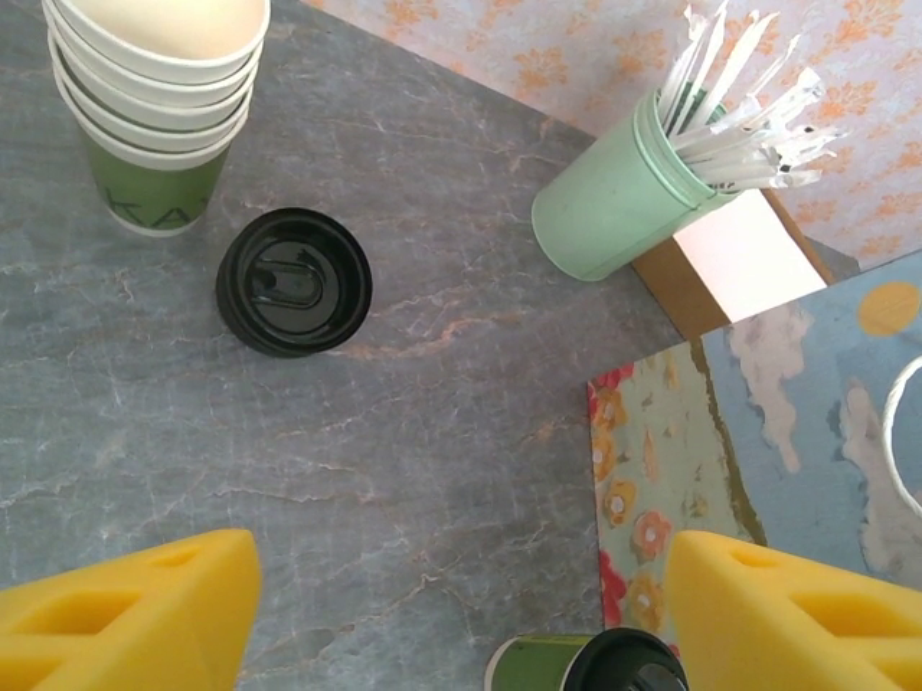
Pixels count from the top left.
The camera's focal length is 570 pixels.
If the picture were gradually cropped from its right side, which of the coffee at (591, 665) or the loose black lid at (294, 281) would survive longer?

The loose black lid

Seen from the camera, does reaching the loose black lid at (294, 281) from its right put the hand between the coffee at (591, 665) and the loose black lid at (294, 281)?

Yes

